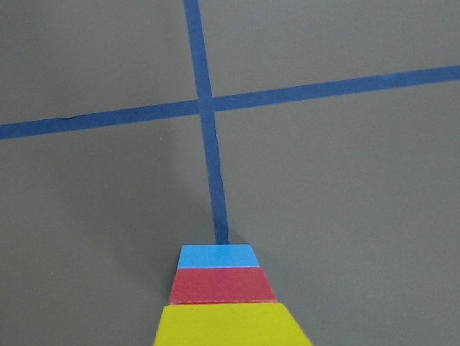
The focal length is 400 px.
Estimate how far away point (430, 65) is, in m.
0.278
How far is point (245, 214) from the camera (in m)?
0.283
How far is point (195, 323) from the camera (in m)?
0.152
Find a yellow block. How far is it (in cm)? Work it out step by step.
Position in the image: (226, 336)
Opposite edges: (156, 336), (305, 336)
Apparent size = 305 - 156 = 149 px
Physical size ~ 5.3 cm
Depth = focal length * physical size / apparent size = 400 * 5.3 / 149 = 14.2 cm
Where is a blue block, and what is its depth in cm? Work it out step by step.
Position in the image: (194, 256)
Opposite edges: (179, 256), (254, 255)
Apparent size = sqrt((254 - 179)**2 + (256 - 255)**2) = 75 px
Physical size ~ 4.7 cm
Depth = focal length * physical size / apparent size = 400 * 4.7 / 75 = 25.1 cm
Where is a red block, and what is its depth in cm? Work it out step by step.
Position in the image: (196, 286)
Opposite edges: (172, 286), (269, 284)
Apparent size = sqrt((269 - 172)**2 + (286 - 284)**2) = 97 px
Physical size ~ 4.9 cm
Depth = focal length * physical size / apparent size = 400 * 4.9 / 97 = 20.2 cm
